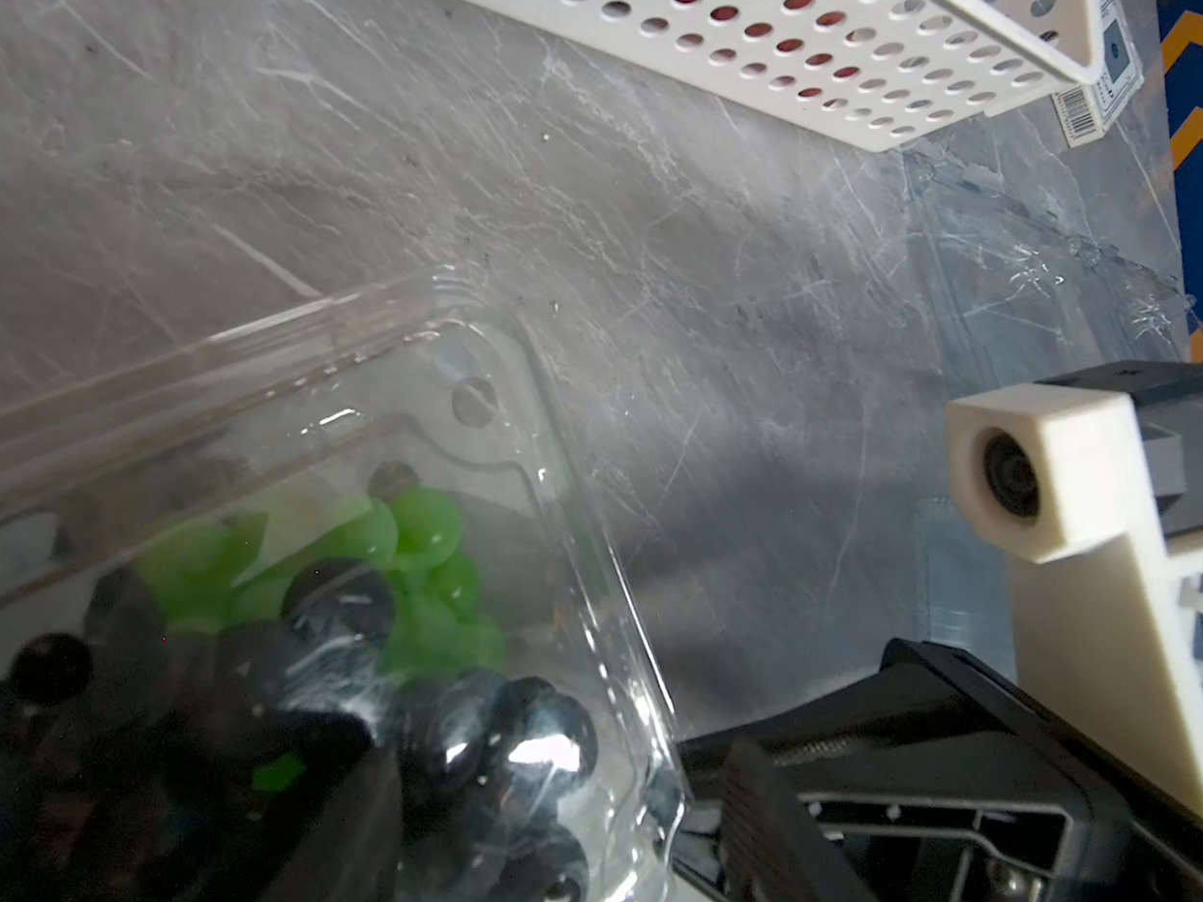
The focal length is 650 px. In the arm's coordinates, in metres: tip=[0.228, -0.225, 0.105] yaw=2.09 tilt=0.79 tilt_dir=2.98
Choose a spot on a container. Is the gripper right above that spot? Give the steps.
Container: pixel (144, 509)
Where the gripper would land: (383, 657)
Gap right in the image ≈ -0.054 m
Gap up in the image ≈ 0.036 m
Image right, in the arm's axes = (cos(yaw), sin(yaw)) = (cos(2.09), sin(2.09)) = (-0.496, 0.868)
Image up, in the arm's axes = (-sin(yaw), cos(yaw)) = (-0.868, -0.496)
Move = gap right · image right + gap up · image up = -0.054 · (-0.496, 0.868) + 0.036 · (-0.868, -0.496) = (-0.004, -0.065) m
New position = tip + move = (0.228, -0.225) + (-0.004, -0.065) = (0.224, -0.290) m
Distance to move = √((-0.004)² + (-0.065)²) = 0.065 m
Lined up (within 0.02 m)? 0.065 ≥ 0.02, so no
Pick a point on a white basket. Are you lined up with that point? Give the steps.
White basket: pixel (841, 17)
Where the gripper would land: (383, 657)
Gap right in the image ≈ 0.118 m
Gap up in the image ≈ 0.177 m
Image right, in the arm's axes = (cos(yaw), sin(yaw)) = (cos(2.09), sin(2.09)) = (-0.496, 0.868)
Image up, in the arm's axes = (-sin(yaw), cos(yaw)) = (-0.868, -0.496)
Move = gap right · image right + gap up · image up = 0.118 · (-0.496, 0.868) + 0.177 · (-0.868, -0.496) = (-0.212, 0.015) m
New position = tip + move = (0.228, -0.225) + (-0.212, 0.015) = (0.016, -0.210) m
Distance to move = √((-0.212)² + 0.015²) = 0.213 m
Lined up (within 0.02 m)? 0.213 ≥ 0.02, so no
